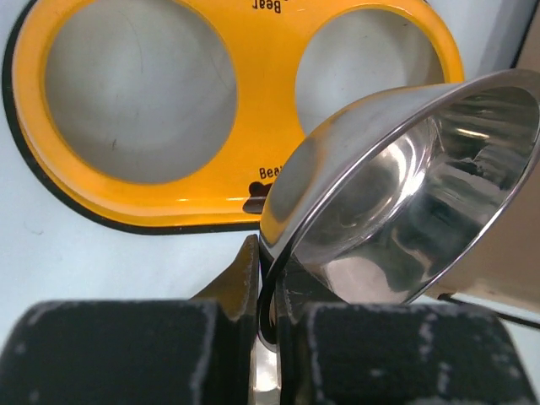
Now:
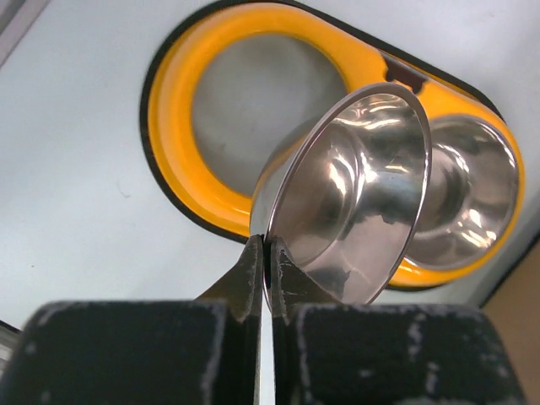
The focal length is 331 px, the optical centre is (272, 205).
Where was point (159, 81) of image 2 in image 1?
[13, 101]
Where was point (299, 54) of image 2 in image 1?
[151, 12]
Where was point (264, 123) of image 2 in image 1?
[148, 101]
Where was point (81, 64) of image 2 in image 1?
out of view
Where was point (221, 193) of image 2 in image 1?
[119, 191]
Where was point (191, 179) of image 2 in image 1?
[83, 189]
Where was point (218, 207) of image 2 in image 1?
[125, 206]
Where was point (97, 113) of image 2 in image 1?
out of view
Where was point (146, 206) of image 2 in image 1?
[65, 235]
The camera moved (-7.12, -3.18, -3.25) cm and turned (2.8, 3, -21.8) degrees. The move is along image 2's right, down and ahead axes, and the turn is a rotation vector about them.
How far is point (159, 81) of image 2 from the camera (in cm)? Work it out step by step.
In image 1: (13, 101)
Lens distortion: small
Without the rotation = (13, 101) rotated by (-2.8, -3, 21.8) degrees = (46, 21)
Shift in x = 46 - 159 = -113 px
Pixels from centre = 46 - 272 = -226 px
Depth = (focal length * move right - pixels from centre * move ahead) / shift = (331 * (-7.12) - (-226) * (-3.25)) / (-113) = (-2356.72 - 734.5) / (-113) = -3091.22 / (-113) = 27.4 cm
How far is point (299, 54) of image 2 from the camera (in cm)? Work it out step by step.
In image 1: (151, 12)
Lens distortion: small
Without the rotation = (151, 12) rotated by (-2.8, -3, 21.8) degrees = (212, -3)
Shift in x = 212 - 299 = -87 px
Pixels from centre = 212 - 272 = -60 px
Depth = (focal length * move right - pixels from centre * move ahead) / shift = (331 * (-7.12) - (-60) * (-3.25)) / (-87) = (-2356.72 - 195) / (-87) = -2551.72 / (-87) = 29.3 cm
